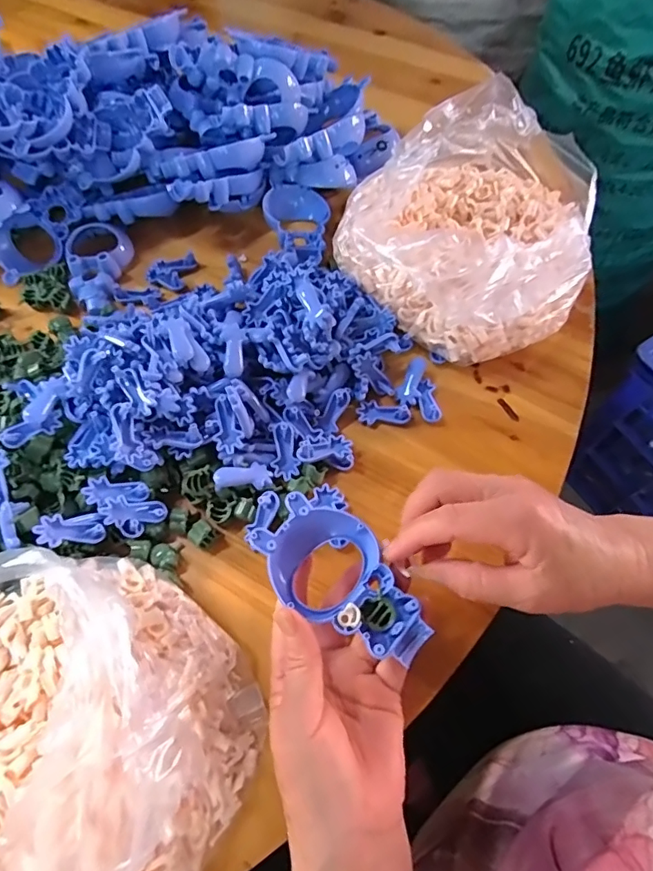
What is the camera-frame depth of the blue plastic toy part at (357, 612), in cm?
27.6
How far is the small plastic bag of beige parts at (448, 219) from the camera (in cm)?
40.6
